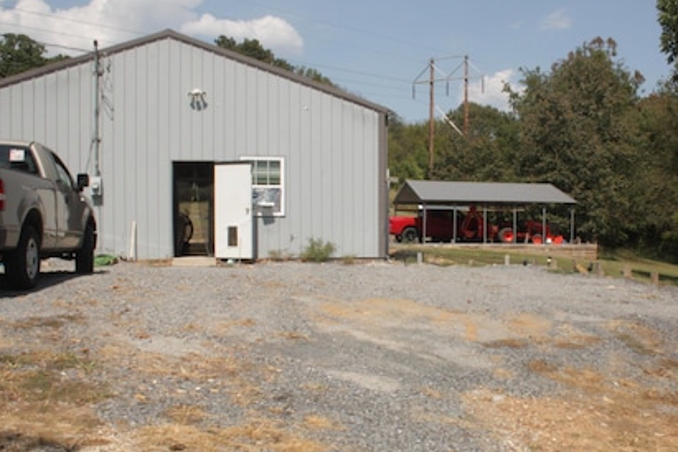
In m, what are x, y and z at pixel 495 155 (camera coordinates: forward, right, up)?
(52.28, 9.99, 4.47)

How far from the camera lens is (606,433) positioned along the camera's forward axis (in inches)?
275

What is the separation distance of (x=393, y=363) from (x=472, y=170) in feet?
146

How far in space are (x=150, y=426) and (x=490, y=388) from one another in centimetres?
349

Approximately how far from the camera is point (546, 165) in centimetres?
4722

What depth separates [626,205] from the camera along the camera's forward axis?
45.3 meters

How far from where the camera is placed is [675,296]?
52.9 ft

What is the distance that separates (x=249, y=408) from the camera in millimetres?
6698

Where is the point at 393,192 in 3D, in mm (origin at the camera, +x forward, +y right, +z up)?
(60635, 4009, 2468)

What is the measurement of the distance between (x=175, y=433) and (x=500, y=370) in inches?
160

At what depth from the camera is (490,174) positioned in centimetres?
5131

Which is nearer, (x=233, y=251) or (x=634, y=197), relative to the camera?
(x=233, y=251)

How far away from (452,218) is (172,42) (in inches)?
858

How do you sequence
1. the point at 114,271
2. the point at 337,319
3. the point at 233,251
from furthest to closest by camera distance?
the point at 233,251 > the point at 114,271 > the point at 337,319

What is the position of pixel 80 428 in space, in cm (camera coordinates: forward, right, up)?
(587, -178, -140)

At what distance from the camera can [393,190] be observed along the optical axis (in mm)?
61889

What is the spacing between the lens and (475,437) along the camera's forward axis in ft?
21.1

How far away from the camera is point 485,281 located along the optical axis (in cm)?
1598

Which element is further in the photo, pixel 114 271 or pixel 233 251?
pixel 233 251

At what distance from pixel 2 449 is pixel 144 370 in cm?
221

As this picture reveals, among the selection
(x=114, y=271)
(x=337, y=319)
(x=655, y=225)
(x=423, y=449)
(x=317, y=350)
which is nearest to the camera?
(x=423, y=449)

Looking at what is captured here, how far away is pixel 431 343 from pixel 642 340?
3.23 m

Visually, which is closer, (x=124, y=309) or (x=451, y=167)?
(x=124, y=309)
